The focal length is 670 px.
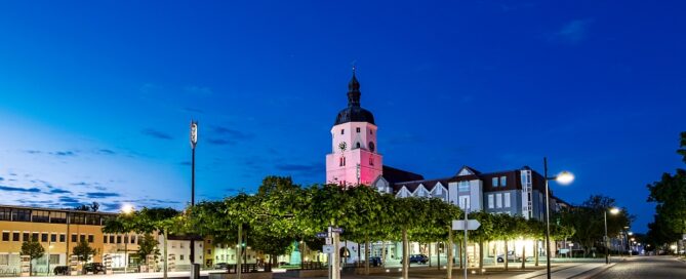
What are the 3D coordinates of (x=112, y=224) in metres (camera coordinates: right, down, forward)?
(-13.60, 4.99, 39.75)

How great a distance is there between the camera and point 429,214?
37.1 metres

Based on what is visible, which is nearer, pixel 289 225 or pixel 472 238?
pixel 289 225

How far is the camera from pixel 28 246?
252ft

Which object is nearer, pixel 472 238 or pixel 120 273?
pixel 472 238

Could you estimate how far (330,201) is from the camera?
27.9 m

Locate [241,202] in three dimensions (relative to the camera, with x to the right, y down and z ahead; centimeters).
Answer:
(-482, 300, 3203)

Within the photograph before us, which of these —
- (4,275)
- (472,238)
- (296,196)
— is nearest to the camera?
(296,196)

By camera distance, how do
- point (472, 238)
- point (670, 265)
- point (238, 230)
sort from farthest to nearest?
point (670, 265) > point (472, 238) > point (238, 230)

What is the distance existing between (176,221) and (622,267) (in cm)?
5101

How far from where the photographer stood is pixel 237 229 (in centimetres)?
3691

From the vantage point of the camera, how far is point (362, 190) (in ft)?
96.1

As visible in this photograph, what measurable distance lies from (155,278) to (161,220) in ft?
39.8

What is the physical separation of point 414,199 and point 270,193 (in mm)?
8896

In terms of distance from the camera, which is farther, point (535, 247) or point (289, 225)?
point (535, 247)

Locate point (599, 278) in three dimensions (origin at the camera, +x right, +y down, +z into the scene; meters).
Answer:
(17.90, 9.70, 47.09)

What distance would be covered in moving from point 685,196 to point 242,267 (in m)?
34.1

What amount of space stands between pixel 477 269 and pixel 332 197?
125ft

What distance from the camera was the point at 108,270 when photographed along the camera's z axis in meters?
67.4

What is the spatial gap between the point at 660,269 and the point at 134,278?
46.0 meters

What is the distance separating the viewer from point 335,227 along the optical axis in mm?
27922

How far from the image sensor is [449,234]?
4162 cm

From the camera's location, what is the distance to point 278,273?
56.8m
